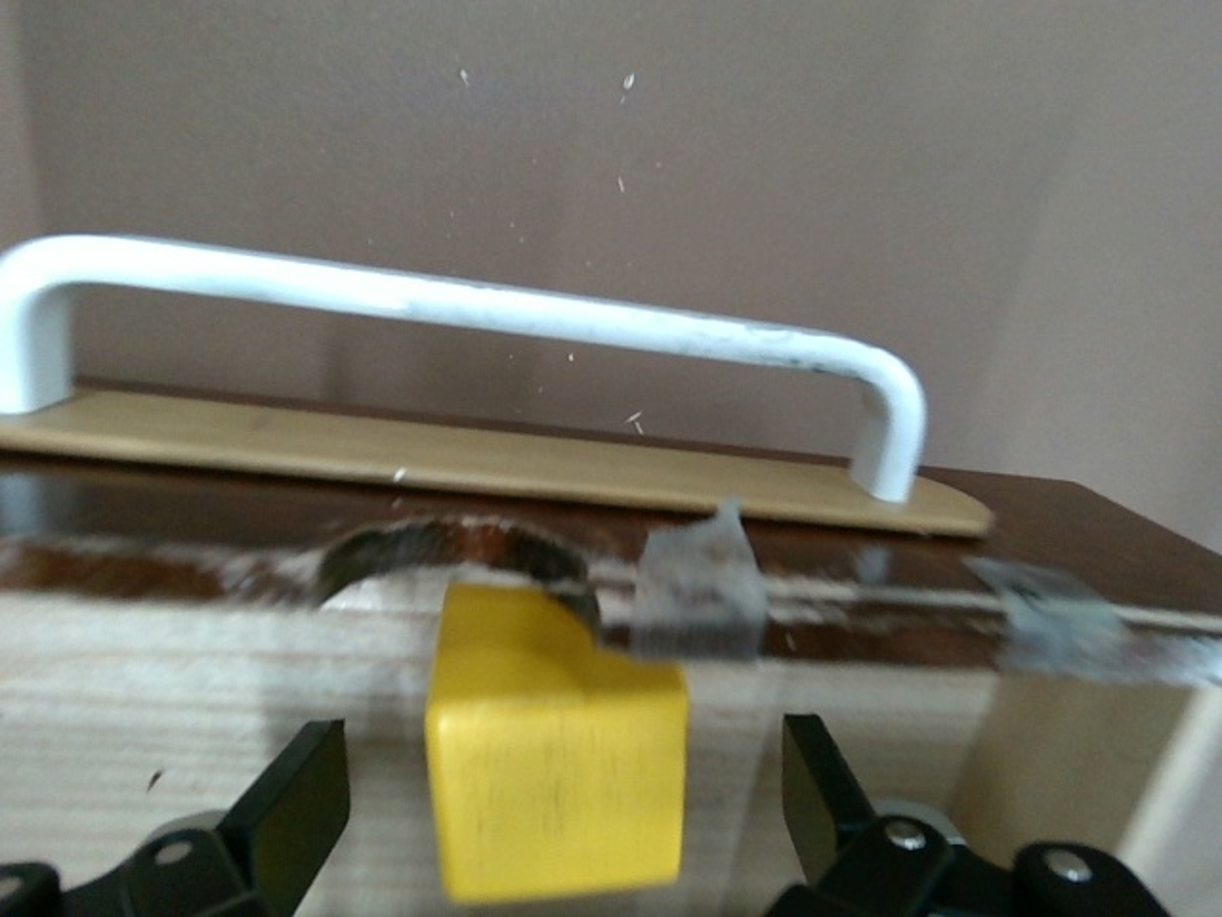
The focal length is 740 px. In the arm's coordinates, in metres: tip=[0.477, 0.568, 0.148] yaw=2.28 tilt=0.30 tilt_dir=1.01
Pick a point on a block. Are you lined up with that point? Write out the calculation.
Block: at (556, 768)
Spot straight below the gripper: (567, 730)
Offset right in the picture ≈ -0.003 m
Offset up in the picture ≈ 0.015 m (measured parallel to the ground, though from here the point appears below the landing spot)
Picture right, in the arm's axes = (cos(yaw), sin(yaw)) = (cos(2.28), sin(2.28)) = (-0.651, 0.759)
Picture up, in the arm's axes = (-sin(yaw), cos(yaw)) = (-0.759, -0.651)
Move = offset right * picture right + offset up * picture up = -0.003 * (-0.651, 0.759) + 0.015 * (-0.759, -0.651) = (-0.009, -0.012) m
Goal = tip + move = (0.477, 0.568) + (-0.009, -0.012) = (0.468, 0.556) m
Distance to move = sqrt((-0.009)^2 + (-0.012)^2) = 0.015 m
Lined up (within 0.02 m)? 0.015 < 0.02, so yes
